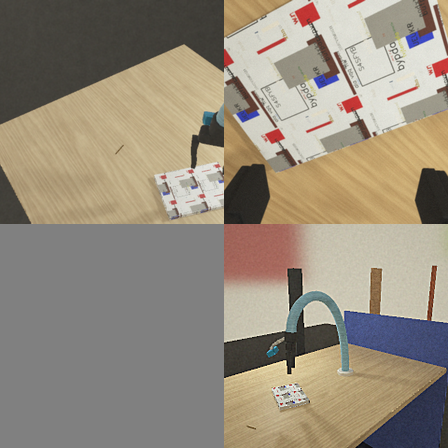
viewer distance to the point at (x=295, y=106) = 20.6 cm
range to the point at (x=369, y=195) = 26.3 cm
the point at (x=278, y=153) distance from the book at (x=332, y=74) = 9.6 cm
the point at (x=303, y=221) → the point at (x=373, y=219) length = 8.4 cm
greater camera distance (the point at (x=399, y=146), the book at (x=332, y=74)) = the point at (x=399, y=146)
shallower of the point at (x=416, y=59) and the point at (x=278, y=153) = the point at (x=416, y=59)
